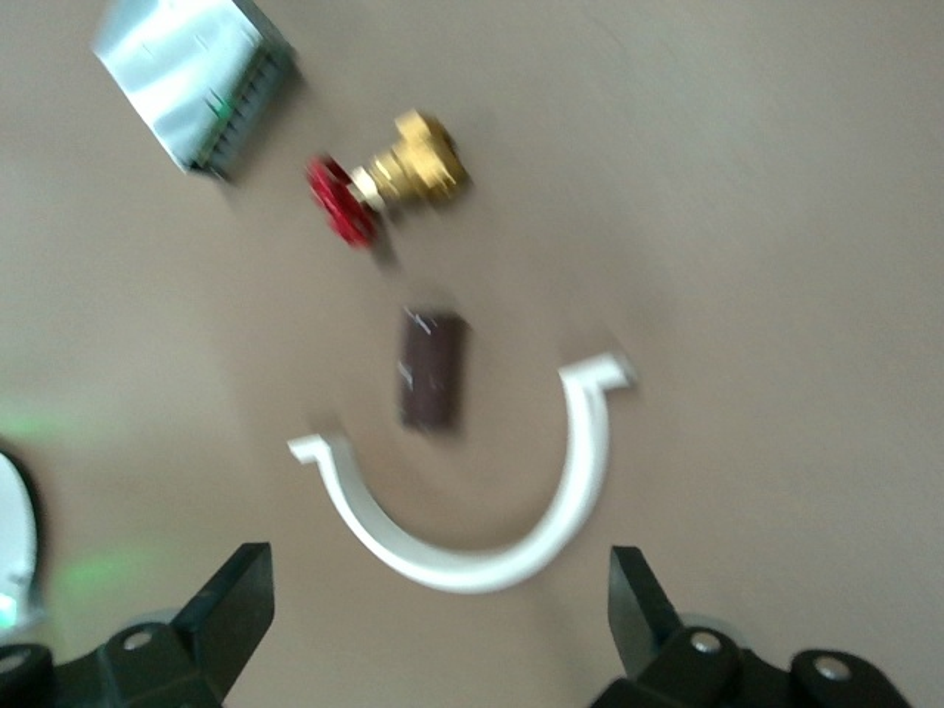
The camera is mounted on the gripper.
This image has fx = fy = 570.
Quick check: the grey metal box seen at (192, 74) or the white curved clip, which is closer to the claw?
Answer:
The white curved clip sits closer.
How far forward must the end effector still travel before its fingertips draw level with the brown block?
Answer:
Looks like 12.9 centimeters.
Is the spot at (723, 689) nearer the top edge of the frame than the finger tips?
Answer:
No.
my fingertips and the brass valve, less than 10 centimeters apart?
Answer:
no
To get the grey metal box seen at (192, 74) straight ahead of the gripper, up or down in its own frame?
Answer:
For pointing at the grey metal box seen at (192, 74), the required vertical shift in the gripper's frame is up.
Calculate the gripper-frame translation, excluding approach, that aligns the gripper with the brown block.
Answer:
Move the gripper 1.4 centimeters to the left and 4.6 centimeters up.
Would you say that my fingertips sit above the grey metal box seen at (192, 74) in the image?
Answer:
No.
